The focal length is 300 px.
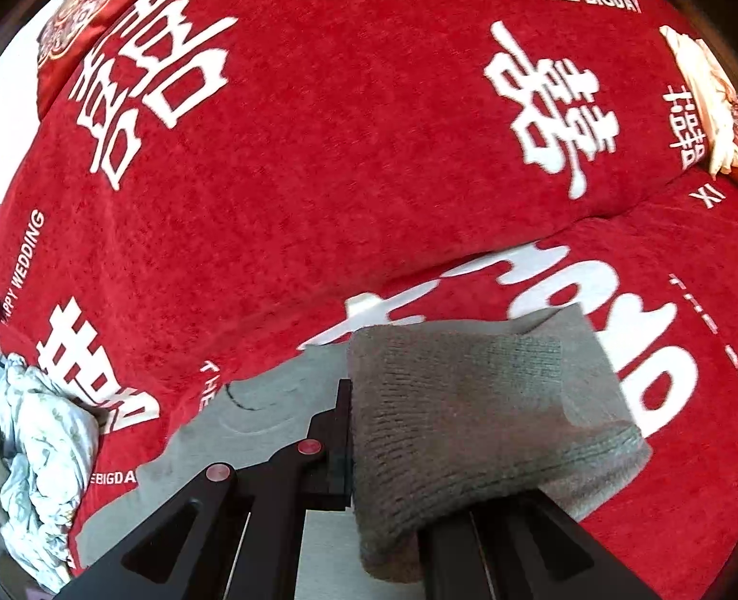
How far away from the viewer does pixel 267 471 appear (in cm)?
6.6

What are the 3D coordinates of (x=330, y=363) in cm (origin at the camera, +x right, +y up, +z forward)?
(-3.9, -6.5, 29.3)

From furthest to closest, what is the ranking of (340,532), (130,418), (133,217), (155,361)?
1. (130,418)
2. (155,361)
3. (133,217)
4. (340,532)

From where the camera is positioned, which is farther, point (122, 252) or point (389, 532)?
point (122, 252)

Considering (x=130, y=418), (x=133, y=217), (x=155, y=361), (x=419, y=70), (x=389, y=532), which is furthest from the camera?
(x=130, y=418)

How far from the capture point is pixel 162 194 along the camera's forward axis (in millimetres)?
235

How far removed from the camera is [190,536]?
0.039 meters

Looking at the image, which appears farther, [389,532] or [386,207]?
[386,207]

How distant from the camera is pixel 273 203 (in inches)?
9.62

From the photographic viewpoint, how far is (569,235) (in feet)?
0.975

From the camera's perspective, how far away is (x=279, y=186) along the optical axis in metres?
0.238

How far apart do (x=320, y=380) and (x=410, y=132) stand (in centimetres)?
24.9

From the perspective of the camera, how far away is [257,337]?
346 mm

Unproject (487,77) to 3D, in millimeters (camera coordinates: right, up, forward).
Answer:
(116, 215, 207)

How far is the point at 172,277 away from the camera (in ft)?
0.887

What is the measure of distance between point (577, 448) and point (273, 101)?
300 mm

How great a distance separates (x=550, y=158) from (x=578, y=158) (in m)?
0.044

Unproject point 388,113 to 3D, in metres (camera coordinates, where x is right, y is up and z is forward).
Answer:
(0.018, 0.162, 0.219)

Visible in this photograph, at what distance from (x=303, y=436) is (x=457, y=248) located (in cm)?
22.9

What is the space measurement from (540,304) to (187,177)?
0.363 meters

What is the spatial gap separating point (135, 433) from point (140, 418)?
0.033m

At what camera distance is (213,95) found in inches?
7.84

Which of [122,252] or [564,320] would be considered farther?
[122,252]
